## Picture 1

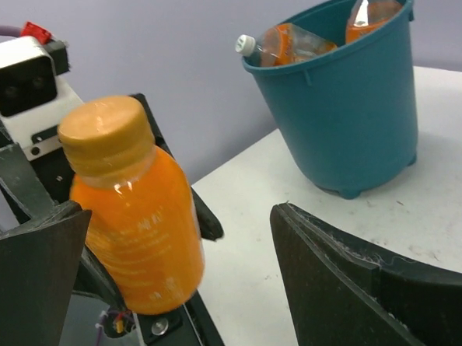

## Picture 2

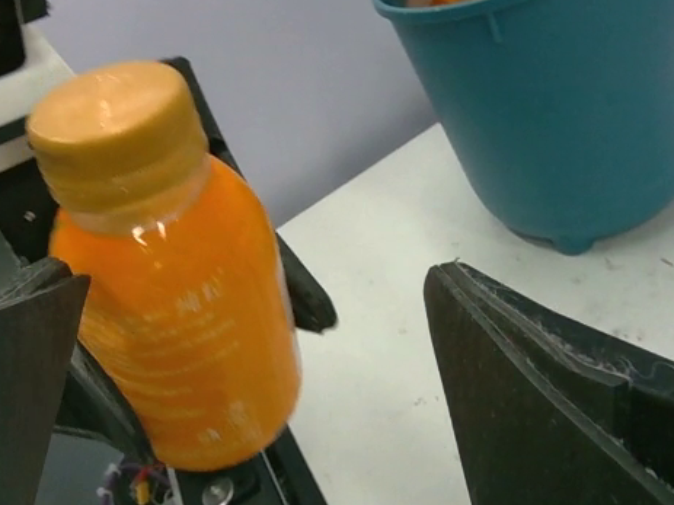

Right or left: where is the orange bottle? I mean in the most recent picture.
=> Left.
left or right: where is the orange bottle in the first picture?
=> Left.
